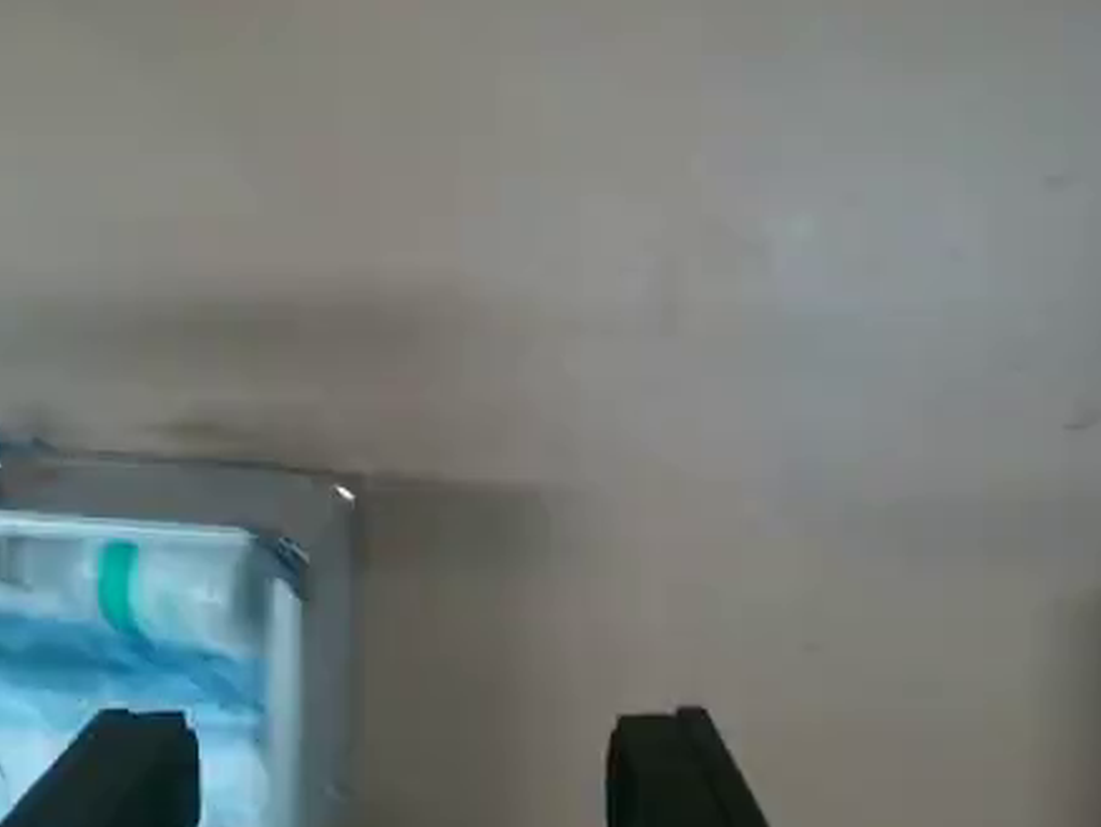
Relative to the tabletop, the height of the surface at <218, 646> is 4 inches.
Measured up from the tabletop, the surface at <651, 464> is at 0 inches.
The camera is 16 inches above the tabletop.
